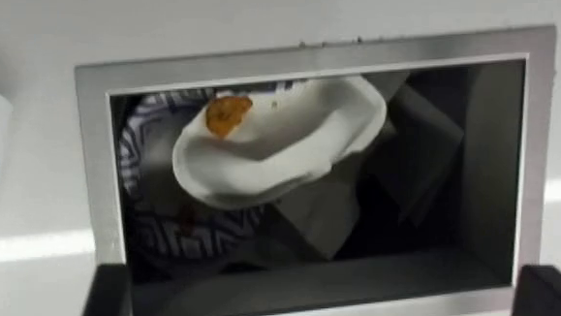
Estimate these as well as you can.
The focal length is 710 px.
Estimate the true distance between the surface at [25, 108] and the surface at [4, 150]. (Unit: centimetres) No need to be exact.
3

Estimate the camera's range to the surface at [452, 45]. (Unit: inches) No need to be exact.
18

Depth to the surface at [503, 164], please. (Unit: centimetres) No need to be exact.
49

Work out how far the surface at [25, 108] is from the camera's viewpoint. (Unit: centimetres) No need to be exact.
40

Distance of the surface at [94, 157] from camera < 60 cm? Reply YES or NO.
YES.

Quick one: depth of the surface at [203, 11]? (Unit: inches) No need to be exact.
16

